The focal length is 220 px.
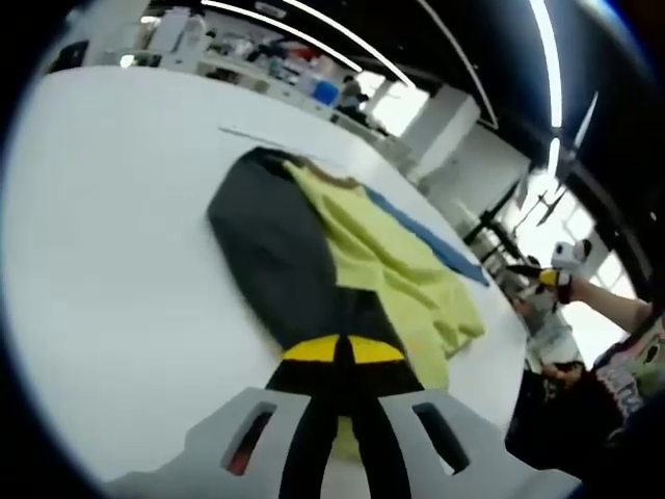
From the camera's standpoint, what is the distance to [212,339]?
100 millimetres

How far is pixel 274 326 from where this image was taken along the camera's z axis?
0.12 m

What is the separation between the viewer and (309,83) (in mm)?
2161

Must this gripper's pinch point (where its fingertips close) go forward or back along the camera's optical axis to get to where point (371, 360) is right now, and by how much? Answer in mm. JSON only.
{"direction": "back", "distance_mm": 38}

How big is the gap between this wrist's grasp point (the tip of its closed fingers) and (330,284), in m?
0.05

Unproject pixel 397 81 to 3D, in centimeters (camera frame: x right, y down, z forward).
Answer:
(142.3, -412.6, 439.4)

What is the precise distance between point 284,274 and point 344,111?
2.75 m

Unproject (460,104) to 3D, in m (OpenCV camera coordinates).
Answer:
(2.226, -2.594, 3.073)

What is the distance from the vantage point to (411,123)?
384.7 centimetres

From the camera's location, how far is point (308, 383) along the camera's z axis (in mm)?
69

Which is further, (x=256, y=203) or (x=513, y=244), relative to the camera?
(x=513, y=244)

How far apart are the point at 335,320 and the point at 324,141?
1.804 ft

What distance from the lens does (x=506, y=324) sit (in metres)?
0.39

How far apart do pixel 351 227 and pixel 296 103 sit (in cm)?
219.7

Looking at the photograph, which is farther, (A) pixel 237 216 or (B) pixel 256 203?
(B) pixel 256 203

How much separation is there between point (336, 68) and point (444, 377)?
6508 mm

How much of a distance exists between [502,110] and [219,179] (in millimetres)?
4732

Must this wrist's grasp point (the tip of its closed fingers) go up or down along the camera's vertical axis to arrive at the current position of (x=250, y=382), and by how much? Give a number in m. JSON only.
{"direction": "down", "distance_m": 0.025}

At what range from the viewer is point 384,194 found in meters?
0.50

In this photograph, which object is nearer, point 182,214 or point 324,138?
point 182,214

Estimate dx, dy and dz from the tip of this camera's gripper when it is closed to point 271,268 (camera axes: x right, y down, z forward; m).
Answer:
(-0.048, -0.032, 0.028)

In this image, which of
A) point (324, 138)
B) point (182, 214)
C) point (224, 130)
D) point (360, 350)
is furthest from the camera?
point (324, 138)

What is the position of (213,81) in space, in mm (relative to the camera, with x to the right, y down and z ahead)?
(-476, -600, 547)

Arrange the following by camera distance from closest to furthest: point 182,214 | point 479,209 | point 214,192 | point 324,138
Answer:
point 182,214, point 214,192, point 324,138, point 479,209

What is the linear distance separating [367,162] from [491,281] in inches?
21.74

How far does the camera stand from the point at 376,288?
19.8cm

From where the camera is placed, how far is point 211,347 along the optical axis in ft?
0.31
